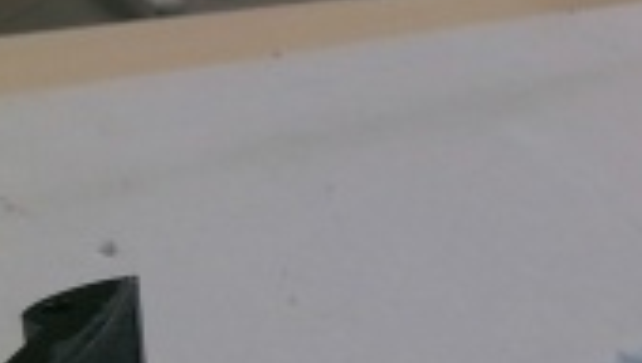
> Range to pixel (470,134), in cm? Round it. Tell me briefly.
The distance from the camera to pixel (470,134) is 35 centimetres.
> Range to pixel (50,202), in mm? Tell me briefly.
The estimated depth of pixel (50,202) from the camera is 271 millimetres.
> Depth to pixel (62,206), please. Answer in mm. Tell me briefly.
The z-distance from the camera to pixel (62,206) is 270 millimetres.
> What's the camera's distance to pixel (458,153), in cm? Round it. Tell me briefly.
Along the camera's viewing axis, pixel (458,153) is 34 centimetres out.
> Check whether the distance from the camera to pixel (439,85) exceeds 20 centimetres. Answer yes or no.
yes
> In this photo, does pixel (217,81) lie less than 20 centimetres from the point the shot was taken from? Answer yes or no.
no
